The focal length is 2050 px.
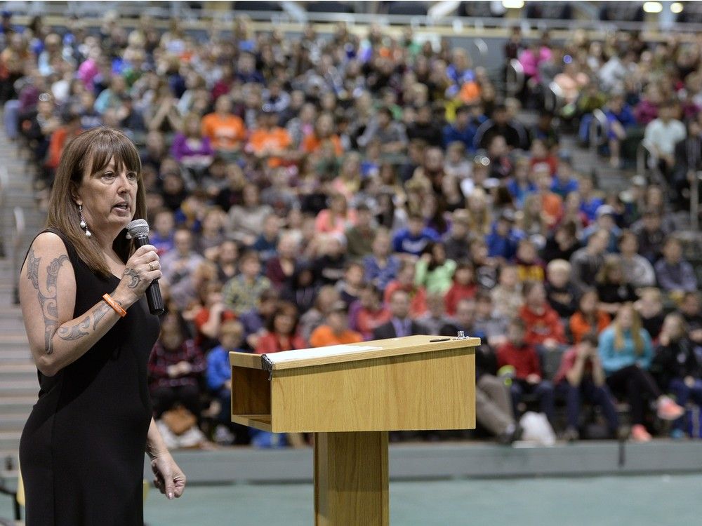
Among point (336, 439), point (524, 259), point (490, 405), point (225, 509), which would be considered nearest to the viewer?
point (336, 439)

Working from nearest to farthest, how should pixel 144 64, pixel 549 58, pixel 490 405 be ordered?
pixel 490 405
pixel 144 64
pixel 549 58

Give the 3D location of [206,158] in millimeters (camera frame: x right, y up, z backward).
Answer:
(-1510, 1086, -21375)

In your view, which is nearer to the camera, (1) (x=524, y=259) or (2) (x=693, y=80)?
(1) (x=524, y=259)

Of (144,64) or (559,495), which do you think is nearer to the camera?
(559,495)

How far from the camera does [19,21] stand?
106ft

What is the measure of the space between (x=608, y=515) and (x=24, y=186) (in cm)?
993

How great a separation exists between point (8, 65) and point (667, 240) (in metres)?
8.42

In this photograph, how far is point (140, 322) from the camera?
185 inches

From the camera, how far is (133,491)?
15.1 feet

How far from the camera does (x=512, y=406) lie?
15562 mm

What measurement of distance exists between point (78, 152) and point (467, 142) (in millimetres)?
20457

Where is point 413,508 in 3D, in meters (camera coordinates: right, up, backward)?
(0.39, -1.53, -12.80)

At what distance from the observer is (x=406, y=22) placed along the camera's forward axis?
123ft

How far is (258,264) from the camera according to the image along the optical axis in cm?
1681

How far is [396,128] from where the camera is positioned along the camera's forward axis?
79.5 feet

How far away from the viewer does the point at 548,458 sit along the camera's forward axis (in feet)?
49.5

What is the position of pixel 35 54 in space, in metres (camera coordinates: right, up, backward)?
(-4.01, 2.65, -26.06)

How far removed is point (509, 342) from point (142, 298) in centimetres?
1143

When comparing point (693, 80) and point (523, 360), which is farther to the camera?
point (693, 80)

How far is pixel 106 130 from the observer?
185 inches

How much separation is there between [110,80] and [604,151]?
6706 millimetres

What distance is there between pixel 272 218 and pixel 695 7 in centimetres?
2254
